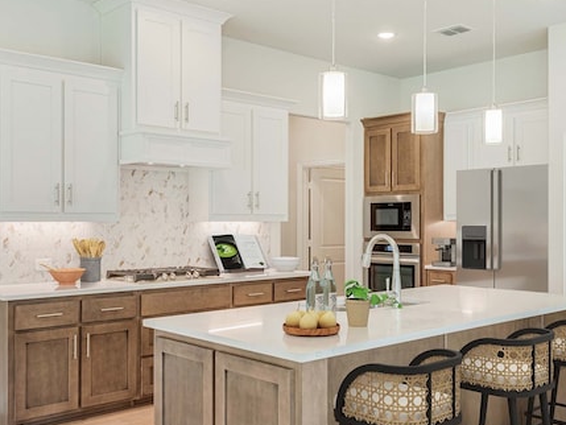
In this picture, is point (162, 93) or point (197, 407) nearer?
point (197, 407)

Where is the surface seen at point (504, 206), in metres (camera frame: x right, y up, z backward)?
(1.94, 0.05, -5.69)

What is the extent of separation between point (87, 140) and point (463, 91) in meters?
4.00

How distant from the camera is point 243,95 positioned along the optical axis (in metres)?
5.43

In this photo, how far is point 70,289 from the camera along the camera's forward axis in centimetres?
418

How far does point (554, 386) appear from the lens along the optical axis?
10.3ft

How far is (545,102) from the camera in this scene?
18.9ft

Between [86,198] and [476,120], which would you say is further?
[476,120]

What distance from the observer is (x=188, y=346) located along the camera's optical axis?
9.21 feet

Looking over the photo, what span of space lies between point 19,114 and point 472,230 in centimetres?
388

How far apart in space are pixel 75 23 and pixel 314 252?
4.42m

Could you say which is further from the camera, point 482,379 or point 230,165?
point 230,165

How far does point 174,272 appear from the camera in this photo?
487 centimetres

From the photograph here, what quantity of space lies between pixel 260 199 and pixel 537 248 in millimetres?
2379

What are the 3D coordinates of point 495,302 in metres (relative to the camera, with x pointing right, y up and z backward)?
(1.15, -0.49, -3.52)

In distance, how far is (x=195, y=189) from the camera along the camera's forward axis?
5.39 metres

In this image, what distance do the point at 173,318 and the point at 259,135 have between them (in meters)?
2.83

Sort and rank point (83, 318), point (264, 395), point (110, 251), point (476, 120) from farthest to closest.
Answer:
point (476, 120)
point (110, 251)
point (83, 318)
point (264, 395)

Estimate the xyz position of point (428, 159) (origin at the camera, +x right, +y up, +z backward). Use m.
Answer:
(1.43, 0.53, -6.43)

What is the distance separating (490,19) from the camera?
5.17 meters

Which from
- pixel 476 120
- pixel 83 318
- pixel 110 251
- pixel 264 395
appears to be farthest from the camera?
pixel 476 120

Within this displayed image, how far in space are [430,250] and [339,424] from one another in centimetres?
414

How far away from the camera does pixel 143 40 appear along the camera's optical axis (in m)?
4.61
